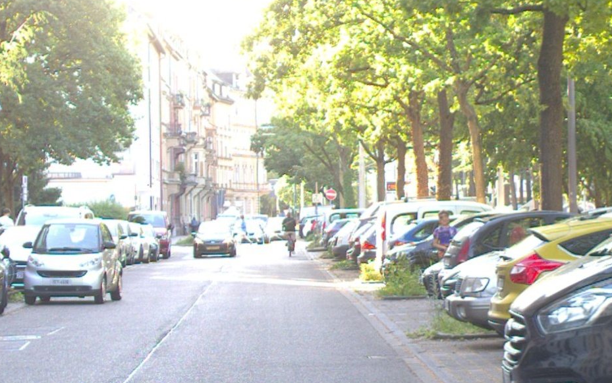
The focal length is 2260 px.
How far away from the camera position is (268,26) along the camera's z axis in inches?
2596

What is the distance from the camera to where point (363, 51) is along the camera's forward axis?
6731 cm

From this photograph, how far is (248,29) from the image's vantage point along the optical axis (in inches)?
3007

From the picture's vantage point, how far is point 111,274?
41.3 meters

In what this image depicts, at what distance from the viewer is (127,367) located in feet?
76.4

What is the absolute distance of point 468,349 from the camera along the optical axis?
25.6 metres

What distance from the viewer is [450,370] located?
73.6ft
